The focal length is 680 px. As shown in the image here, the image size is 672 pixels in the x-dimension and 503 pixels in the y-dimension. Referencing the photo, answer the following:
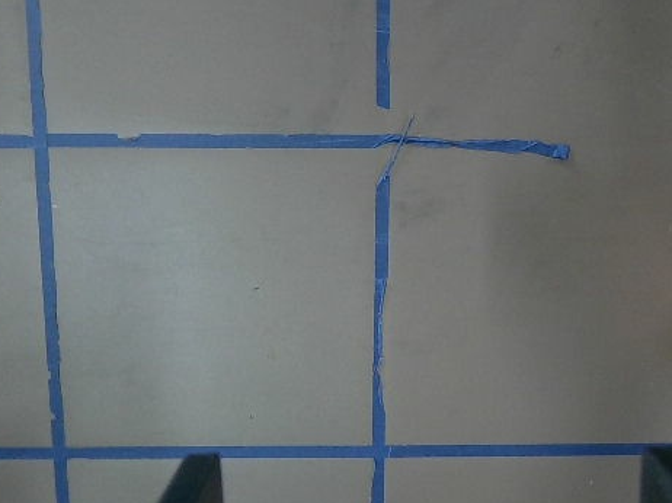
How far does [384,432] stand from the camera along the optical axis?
0.53m

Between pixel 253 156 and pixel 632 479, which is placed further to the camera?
pixel 632 479

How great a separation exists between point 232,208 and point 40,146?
0.14 m

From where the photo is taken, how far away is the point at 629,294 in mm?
504

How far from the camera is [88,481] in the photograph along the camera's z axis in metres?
0.55

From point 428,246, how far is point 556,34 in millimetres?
178

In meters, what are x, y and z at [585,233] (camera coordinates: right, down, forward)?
(0.187, -0.013, 0.496)

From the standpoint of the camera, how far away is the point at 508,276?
0.50 m

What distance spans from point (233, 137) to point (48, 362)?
8.76 inches

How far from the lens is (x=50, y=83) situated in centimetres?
48.5

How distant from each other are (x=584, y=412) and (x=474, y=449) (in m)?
0.09

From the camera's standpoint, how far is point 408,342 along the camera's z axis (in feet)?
1.70

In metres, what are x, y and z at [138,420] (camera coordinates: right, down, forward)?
(-0.151, 0.130, 0.536)

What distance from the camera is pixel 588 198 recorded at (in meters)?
0.49

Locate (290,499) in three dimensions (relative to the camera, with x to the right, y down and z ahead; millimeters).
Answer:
(-36, 196, 545)

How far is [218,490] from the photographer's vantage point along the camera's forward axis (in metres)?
0.15

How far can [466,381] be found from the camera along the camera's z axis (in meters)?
0.52

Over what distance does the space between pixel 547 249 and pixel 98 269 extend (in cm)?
33.5

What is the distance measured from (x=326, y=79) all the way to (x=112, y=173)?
16.9cm

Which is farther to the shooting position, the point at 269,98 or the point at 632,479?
the point at 632,479
